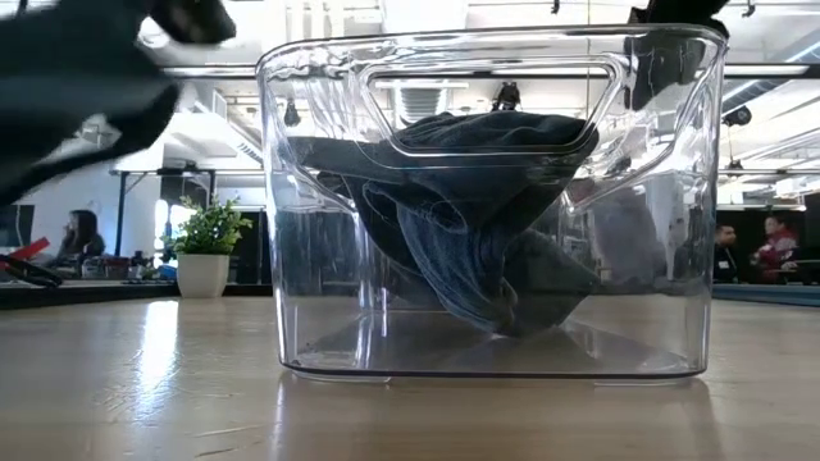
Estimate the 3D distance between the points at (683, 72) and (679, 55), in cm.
1.2
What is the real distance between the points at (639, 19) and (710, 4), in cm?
7.7
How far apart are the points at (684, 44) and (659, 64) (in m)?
0.02
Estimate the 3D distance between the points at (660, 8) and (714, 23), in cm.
11.4
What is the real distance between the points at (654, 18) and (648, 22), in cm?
0.3
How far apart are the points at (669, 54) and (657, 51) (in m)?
0.06
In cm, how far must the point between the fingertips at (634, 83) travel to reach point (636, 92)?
2.2
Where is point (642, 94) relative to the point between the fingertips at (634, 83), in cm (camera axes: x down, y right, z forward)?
0.0, 1.4, 1.8
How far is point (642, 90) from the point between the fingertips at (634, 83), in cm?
2.4
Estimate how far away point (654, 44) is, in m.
0.21
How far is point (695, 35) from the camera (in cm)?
25.8
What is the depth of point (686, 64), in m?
0.25
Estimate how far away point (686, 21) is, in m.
0.20
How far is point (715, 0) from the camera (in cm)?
20.0
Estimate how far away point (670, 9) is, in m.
0.21
